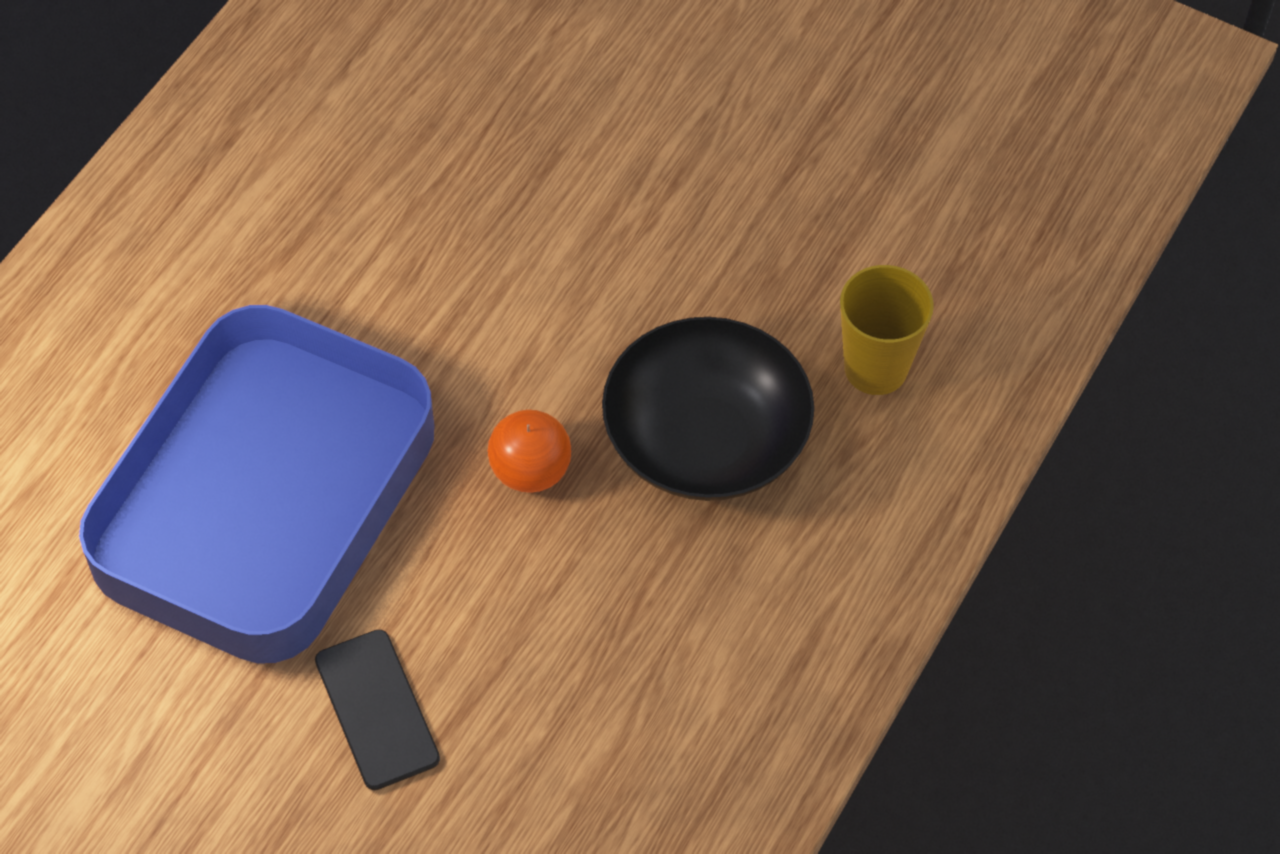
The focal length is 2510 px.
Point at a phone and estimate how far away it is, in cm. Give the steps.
Position in the image: (377, 709)
Opposite edges: (340, 724), (413, 694)
Span in pixels = sqrt((413 - 340)**2 + (724 - 694)**2) = 79 px
Real span ~ 7.0 cm
Depth = focal length * real span / span in pixels = 2510 * 7.0 / 79 = 222.4 cm
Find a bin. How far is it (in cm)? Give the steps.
Position in the image: (259, 483)
Opposite edges: (169, 626), (345, 335)
Span in pixels = sqrt((345 - 169)**2 + (626 - 335)**2) = 340 px
Real span ~ 32.8 cm
Depth = focal length * real span / span in pixels = 2510 * 32.8 / 340 = 242.1 cm
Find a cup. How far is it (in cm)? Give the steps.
Position in the image: (888, 317)
Opposite edges: (887, 265), (887, 393)
Span in pixels = 393 - 265 = 128 px
Real span ~ 12.5 cm
Depth = focal length * real span / span in pixels = 2510 * 12.5 / 128 = 245.1 cm
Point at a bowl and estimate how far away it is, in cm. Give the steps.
Position in the image: (708, 408)
Opposite edges: (602, 409), (813, 409)
Span in pixels = 813 - 602 = 211 px
Real span ~ 19.8 cm
Depth = focal length * real span / span in pixels = 2510 * 19.8 / 211 = 235.5 cm
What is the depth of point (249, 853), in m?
2.170
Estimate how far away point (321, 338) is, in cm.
239.9
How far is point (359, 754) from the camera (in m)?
2.211
